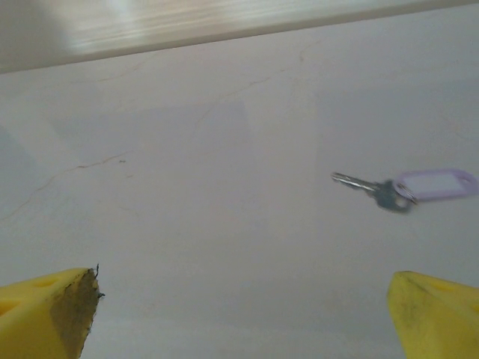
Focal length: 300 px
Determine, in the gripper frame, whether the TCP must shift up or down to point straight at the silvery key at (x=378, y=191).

Down.

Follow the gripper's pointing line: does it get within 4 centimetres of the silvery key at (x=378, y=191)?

Nope.

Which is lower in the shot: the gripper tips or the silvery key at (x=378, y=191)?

The gripper tips.

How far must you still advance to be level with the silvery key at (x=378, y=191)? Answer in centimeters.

~10.0 centimetres.

